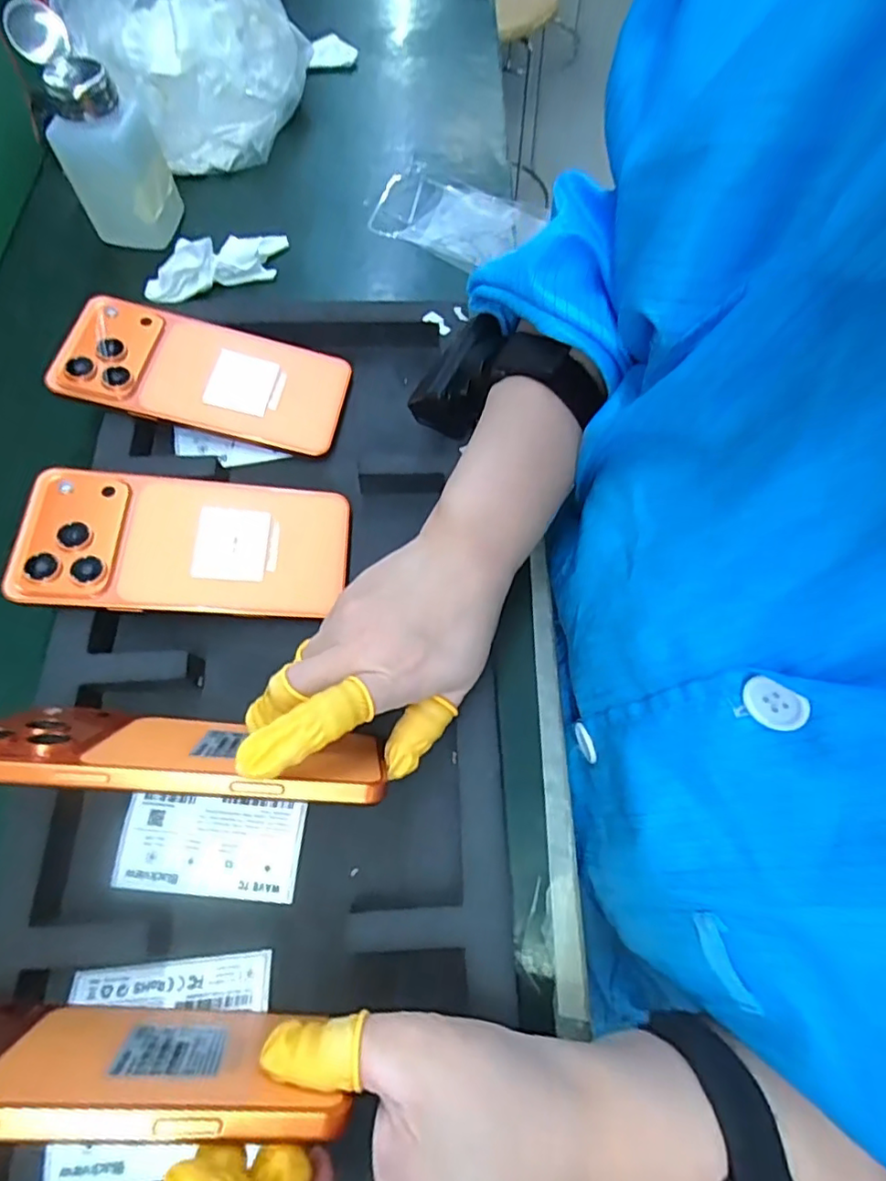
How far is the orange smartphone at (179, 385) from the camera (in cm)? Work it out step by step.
Edges: (65, 341), (340, 414)
Physical size across the view ~ 17.3 cm
Size in pixels = sqrt((340 - 65)**2 + (414 - 341)**2) = 285 px
Focal length ~ 580 px
Distance from the camera = focal length * physical size / size in pixels = 580 * 17.3 / 285 = 35.2 cm
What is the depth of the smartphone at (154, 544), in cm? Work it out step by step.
Edges: (17, 531), (349, 560)
Physical size across the view ~ 17.7 cm
Size in pixels = sqrt((349 - 17)**2 + (560 - 531)**2) = 333 px
Distance from the camera = focal length * physical size / size in pixels = 580 * 17.7 / 333 = 30.8 cm
